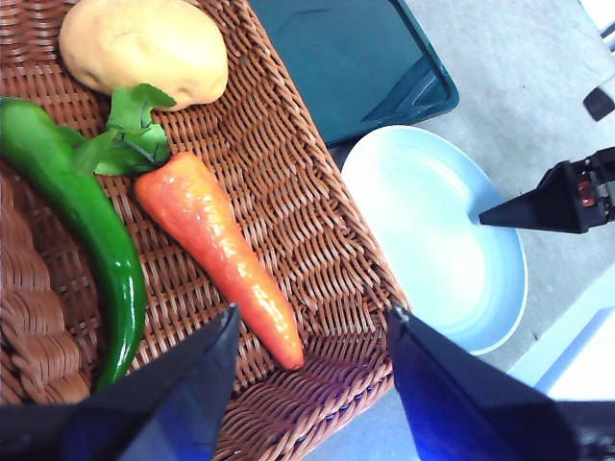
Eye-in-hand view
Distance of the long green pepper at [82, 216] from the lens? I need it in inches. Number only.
8.5
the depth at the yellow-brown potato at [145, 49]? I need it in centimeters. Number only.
23.6
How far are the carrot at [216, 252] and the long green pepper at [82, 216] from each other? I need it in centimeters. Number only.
6.8
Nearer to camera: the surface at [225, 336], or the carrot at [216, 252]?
surface at [225, 336]
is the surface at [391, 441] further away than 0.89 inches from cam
Yes
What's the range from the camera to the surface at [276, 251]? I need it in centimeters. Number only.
29.2
